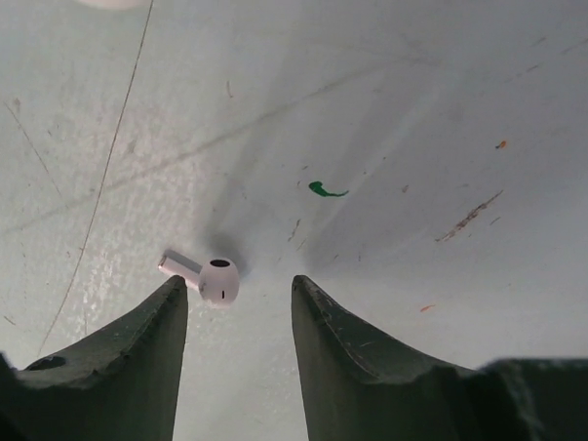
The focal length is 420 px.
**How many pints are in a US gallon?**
8 US pints

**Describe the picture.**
Black gripper fingers are open above a scuffed, pale grey surface, with a small whitish object that looks like a stemmed earbud near the left finger.

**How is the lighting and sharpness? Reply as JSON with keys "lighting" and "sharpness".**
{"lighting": "dim, with soft shadows", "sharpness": "slightly soft"}

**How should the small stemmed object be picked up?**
Grip it gently by its sides, without squeezing hard or pressing on the dark oval patch.

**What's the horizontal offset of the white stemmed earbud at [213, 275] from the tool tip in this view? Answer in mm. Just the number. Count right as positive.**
-9

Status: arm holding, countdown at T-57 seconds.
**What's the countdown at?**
The countdown is at T-57 seconds.

